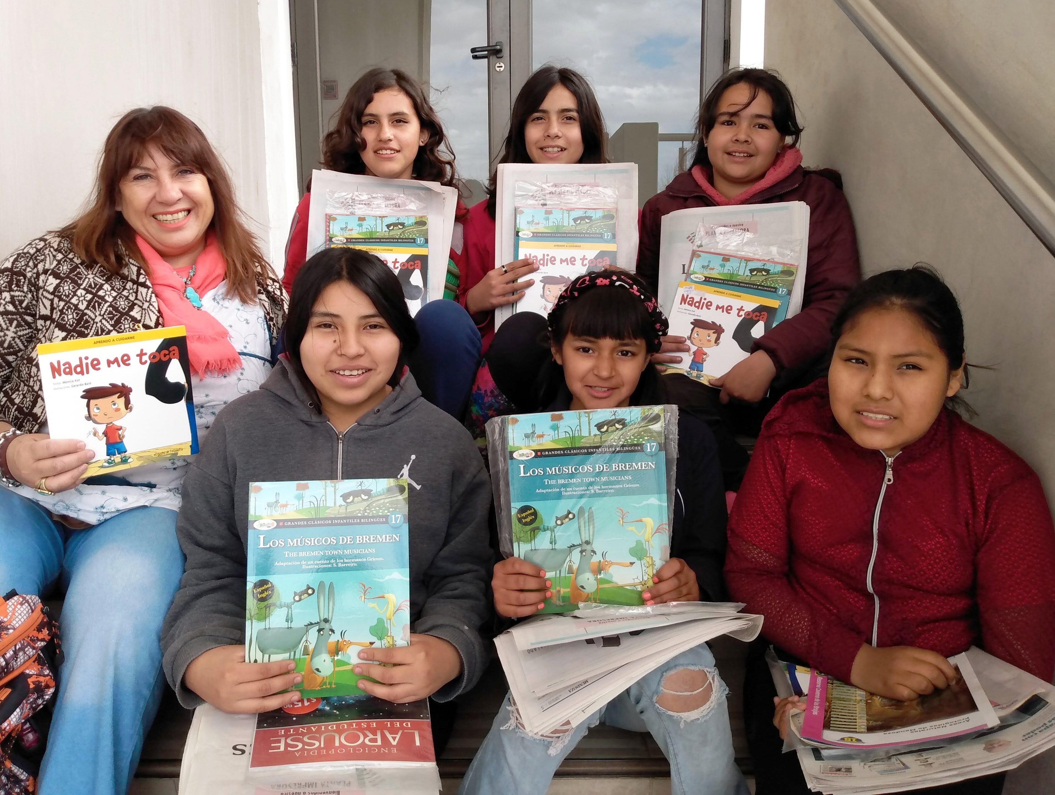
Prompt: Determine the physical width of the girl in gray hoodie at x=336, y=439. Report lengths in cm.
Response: 41.1

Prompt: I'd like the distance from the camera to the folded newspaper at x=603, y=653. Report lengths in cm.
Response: 131.1

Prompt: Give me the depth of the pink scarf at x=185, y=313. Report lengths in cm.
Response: 165.6

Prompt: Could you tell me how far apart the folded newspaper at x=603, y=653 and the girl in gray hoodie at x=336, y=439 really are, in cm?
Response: 48.5

